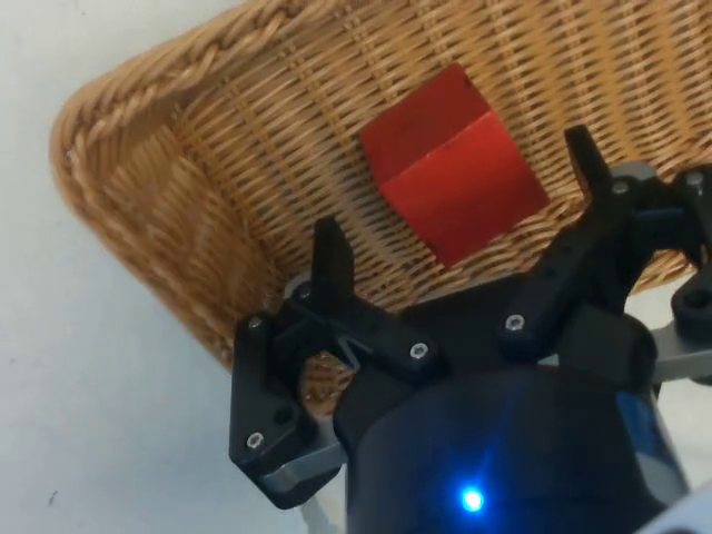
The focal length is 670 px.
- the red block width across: 4.8 cm
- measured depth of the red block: 24.7 cm
